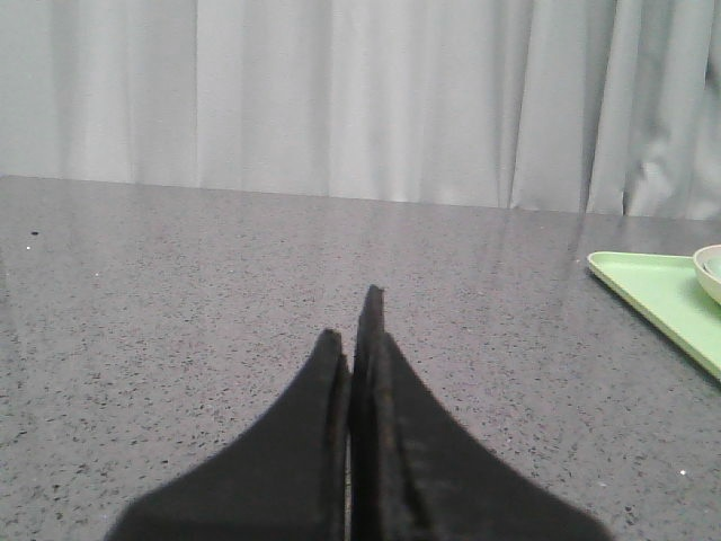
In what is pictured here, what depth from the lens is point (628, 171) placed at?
77.9 cm

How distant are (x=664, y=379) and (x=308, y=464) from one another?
34.8cm

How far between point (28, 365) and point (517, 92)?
2.101 ft

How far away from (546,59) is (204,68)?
442 millimetres

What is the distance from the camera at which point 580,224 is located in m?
0.72

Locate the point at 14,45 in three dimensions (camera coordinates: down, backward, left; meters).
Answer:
(-0.257, -0.714, 0.446)

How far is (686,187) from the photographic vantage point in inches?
30.72

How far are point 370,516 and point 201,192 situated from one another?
2.346 feet

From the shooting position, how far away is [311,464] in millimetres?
65

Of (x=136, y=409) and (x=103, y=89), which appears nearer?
(x=136, y=409)

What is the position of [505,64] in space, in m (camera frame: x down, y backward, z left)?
(-0.237, -0.728, -0.189)

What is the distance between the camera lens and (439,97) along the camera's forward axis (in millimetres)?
737

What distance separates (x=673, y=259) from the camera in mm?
553

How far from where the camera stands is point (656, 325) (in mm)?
411

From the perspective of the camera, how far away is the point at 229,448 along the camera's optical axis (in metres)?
0.07

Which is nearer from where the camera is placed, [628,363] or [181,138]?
[628,363]

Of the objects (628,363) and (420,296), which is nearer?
(628,363)

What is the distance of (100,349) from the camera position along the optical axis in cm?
33.5

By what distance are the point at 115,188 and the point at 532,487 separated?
2.500 feet

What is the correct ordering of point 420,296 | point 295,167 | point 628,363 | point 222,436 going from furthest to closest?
point 295,167
point 420,296
point 628,363
point 222,436

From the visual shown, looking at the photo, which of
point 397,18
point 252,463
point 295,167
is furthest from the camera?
point 295,167

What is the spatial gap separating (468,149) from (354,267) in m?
0.33

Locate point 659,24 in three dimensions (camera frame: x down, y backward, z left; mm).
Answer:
(-289, -728, -390)
